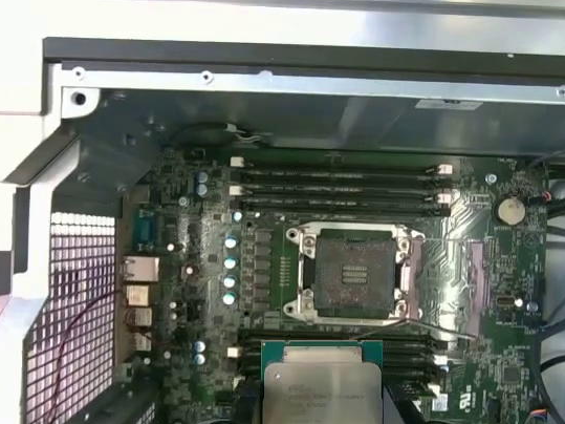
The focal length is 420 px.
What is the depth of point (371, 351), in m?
0.15
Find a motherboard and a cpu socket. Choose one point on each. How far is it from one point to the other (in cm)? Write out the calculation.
Motherboard: pixel (414, 253), depth ~ 30.8 cm
Cpu socket: pixel (357, 269), depth ~ 30.9 cm
Offset in the image plane ~ 4.4 cm
Depth offset = 30.9 - 30.8 = 0.1 cm
Distance = sqrt(offset in the image plane**2 + depth offset**2) = sqrt(4.4**2 + 0.1**2) = 4.4 cm
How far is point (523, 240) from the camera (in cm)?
31.1
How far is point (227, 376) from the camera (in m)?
0.31
